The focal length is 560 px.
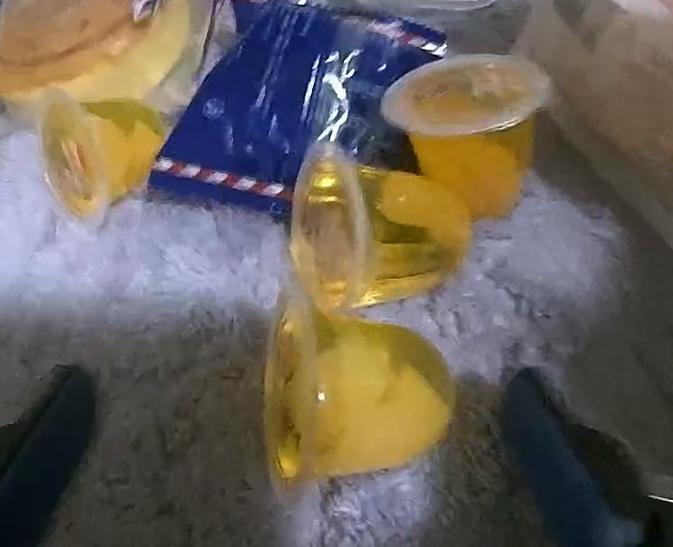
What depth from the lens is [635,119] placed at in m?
0.145

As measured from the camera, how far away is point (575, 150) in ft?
0.568

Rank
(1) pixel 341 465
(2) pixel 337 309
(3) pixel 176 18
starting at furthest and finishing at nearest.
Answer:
(3) pixel 176 18
(2) pixel 337 309
(1) pixel 341 465

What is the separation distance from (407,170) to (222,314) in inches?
2.53

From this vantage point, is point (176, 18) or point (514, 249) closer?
point (514, 249)

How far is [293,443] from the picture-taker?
108mm

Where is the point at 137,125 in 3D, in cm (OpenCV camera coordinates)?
(-6.2, -4.5, 16.2)

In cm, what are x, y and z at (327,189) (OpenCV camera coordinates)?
(-0.2, -2.1, 13.7)

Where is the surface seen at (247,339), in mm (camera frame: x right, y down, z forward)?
(-23, 17, 141)

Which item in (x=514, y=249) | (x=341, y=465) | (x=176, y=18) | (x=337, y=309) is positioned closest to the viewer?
(x=341, y=465)

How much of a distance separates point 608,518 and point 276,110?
13.5cm

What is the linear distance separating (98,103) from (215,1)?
0.065 m

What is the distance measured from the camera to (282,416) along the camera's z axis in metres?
0.112

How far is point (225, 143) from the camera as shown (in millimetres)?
156

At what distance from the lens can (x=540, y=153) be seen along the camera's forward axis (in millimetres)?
173

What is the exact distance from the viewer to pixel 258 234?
0.160 m

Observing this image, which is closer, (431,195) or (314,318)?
(314,318)

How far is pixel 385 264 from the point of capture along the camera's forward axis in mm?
134

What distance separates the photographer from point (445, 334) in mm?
140

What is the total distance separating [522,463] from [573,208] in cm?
8.8

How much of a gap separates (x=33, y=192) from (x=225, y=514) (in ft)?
0.423

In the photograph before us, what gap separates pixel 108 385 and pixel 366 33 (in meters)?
0.130
